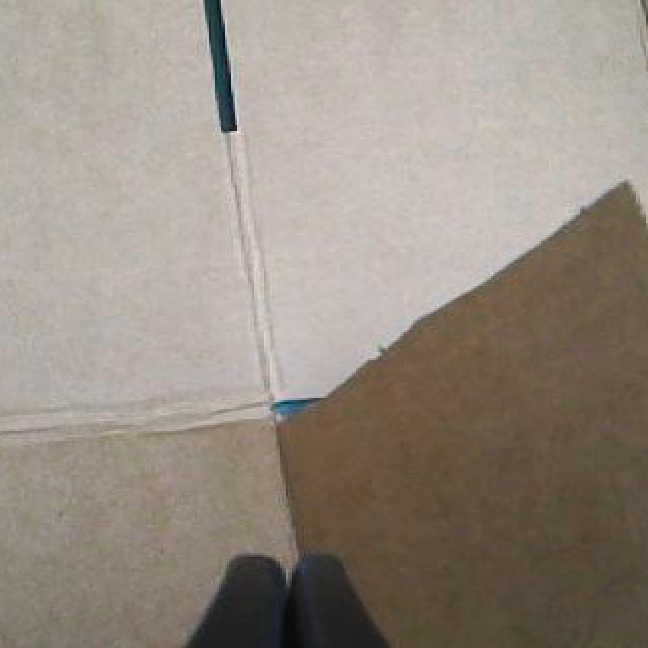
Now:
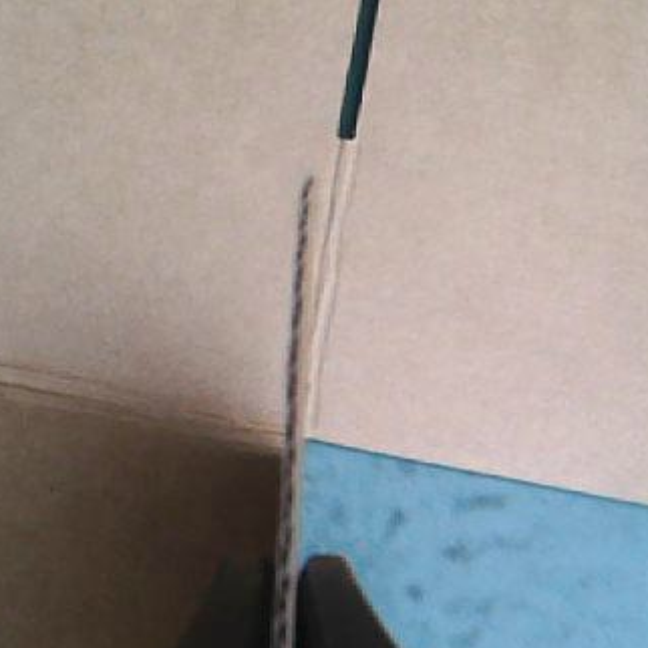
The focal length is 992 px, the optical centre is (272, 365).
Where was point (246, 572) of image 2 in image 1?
on the gripper
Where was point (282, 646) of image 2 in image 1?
on the gripper
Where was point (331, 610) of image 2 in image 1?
on the gripper
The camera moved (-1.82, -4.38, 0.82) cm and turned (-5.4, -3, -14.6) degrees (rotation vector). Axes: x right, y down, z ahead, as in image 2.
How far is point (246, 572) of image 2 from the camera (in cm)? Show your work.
Match in image 1: it moves with the camera, so can't triangulate
Estimated depth ≈ 11.3 cm
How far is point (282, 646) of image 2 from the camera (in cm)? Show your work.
Match in image 1: it moves with the camera, so can't triangulate
Estimated depth ≈ 10.6 cm
